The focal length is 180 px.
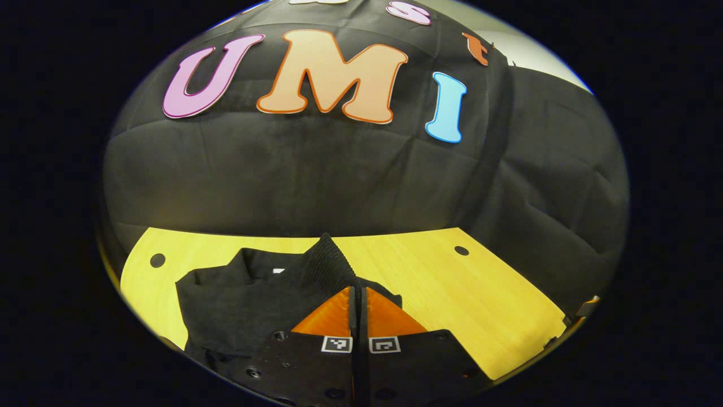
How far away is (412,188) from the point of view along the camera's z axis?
52.5cm

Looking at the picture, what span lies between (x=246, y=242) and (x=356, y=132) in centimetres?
40.7

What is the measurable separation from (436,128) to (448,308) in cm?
53.0

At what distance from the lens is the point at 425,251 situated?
0.469 m

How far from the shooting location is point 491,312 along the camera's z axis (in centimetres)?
24.7

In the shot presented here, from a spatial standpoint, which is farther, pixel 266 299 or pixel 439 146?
pixel 439 146

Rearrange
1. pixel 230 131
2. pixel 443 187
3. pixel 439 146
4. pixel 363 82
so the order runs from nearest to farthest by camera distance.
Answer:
pixel 230 131, pixel 363 82, pixel 439 146, pixel 443 187

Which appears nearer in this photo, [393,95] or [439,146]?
[393,95]

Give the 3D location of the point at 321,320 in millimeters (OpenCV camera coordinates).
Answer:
(-24, 77, 84)

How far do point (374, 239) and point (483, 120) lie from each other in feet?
2.168

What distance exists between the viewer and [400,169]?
1.590ft

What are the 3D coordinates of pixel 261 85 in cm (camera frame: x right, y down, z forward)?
(-22.6, -30.9, 26.8)

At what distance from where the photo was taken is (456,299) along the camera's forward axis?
0.295m

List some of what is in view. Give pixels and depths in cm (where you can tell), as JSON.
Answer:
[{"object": "yellow wooden table", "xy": [452, 293], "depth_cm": 31.2}, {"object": "small white tag", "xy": [278, 271]}, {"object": "garment", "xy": [237, 305], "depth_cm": 19.2}]

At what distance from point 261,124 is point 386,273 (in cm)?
46.4

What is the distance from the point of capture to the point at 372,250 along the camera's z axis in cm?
44.0

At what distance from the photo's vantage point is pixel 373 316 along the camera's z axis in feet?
0.299

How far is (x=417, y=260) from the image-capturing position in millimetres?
421
